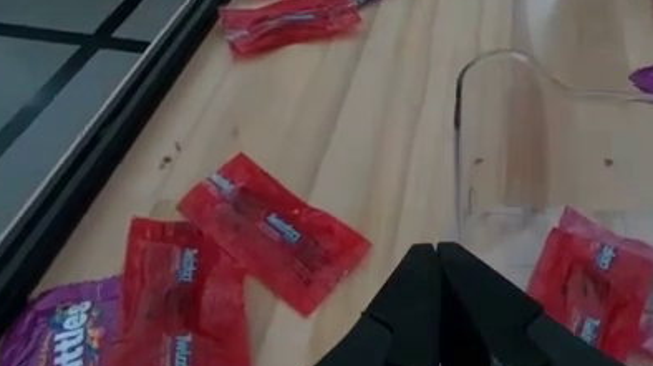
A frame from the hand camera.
[request] How far away does the spot at (254, 217) sit from the point where this was shot (inches)? Round it.
[reply] 12 in
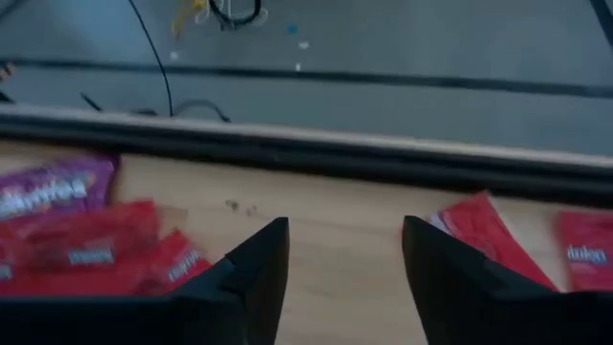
[request] How far away does the spot at (329, 273) sit from the point where this was shot (inches)? Round it.
[reply] 7 in
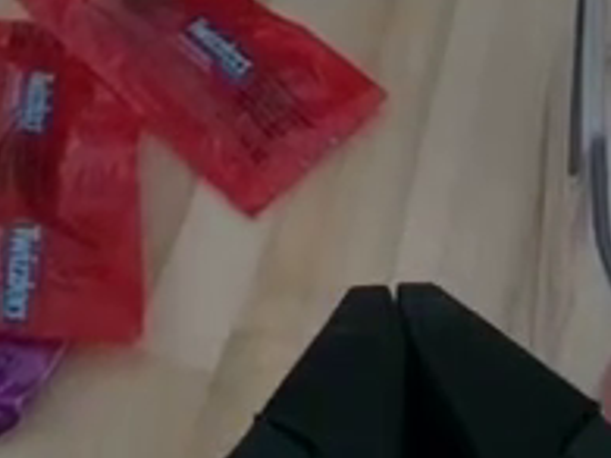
[request] How far away does the spot at (198, 20) sit from the point where this was shot (inches)? Round it.
[reply] 12 in
